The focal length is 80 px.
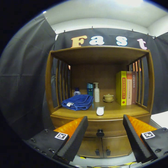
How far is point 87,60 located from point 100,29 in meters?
1.05

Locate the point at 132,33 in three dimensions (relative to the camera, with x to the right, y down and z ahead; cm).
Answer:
(77.3, -108.9, 89.0)

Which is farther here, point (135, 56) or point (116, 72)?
point (116, 72)

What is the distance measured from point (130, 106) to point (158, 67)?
96.7 cm

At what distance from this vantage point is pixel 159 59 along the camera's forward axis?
0.71 meters

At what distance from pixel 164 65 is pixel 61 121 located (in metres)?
1.55

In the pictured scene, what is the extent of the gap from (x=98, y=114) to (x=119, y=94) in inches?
11.14

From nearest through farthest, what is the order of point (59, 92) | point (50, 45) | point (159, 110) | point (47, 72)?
point (47, 72) < point (59, 92) < point (159, 110) < point (50, 45)

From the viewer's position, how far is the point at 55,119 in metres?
0.36

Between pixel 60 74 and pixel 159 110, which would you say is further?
pixel 159 110

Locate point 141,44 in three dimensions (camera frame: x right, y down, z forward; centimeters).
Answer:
(88.9, -79.5, 83.9)

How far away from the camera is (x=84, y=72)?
0.72 metres

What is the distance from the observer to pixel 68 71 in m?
0.72

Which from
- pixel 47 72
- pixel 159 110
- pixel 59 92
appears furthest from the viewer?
pixel 159 110

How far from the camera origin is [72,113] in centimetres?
39.8

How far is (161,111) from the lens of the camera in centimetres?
67.1

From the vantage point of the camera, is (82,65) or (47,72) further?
(82,65)

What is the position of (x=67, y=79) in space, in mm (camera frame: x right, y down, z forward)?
(-154, -46, 710)

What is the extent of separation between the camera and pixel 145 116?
10.27 inches

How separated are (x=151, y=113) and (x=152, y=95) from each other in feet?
0.38

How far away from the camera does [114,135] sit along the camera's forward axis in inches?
11.12

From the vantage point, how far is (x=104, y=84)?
2.206 feet

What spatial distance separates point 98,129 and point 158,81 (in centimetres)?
113.5
